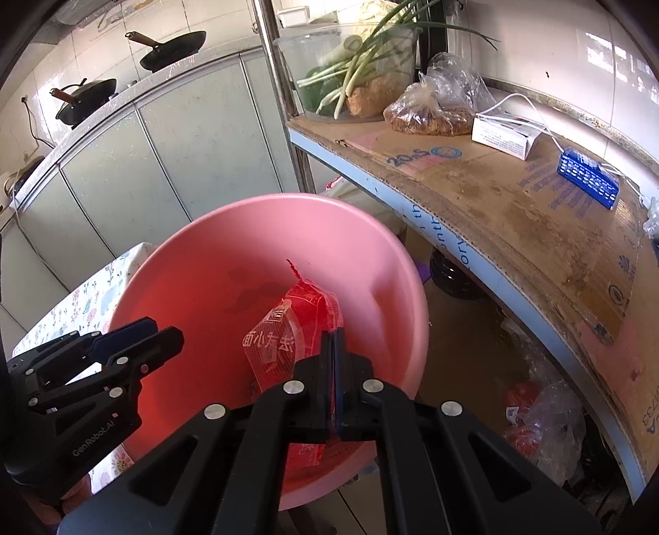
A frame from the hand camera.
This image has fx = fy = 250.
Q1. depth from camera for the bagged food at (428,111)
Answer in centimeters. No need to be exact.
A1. 24 cm

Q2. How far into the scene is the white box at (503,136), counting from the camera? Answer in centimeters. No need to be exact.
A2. 18 cm

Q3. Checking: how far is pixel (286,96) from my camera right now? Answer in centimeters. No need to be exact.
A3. 38 cm

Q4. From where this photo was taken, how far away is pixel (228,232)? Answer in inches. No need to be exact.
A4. 9 in

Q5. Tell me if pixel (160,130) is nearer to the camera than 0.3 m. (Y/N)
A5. N

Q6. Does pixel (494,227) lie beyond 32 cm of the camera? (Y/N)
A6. N

